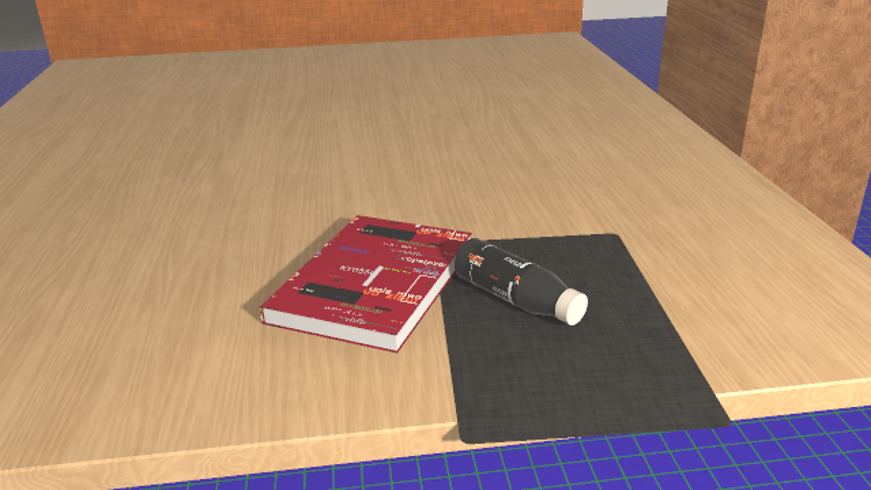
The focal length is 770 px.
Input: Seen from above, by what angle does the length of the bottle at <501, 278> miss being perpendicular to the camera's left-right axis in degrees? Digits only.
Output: 42
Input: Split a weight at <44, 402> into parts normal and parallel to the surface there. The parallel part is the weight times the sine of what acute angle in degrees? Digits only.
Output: 0
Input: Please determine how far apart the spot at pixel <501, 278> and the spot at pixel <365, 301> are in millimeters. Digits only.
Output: 128
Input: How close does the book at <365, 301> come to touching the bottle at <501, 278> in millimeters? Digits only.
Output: 7
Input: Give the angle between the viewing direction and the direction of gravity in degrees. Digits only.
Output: 62
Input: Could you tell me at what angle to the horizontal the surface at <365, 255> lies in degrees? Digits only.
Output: 0
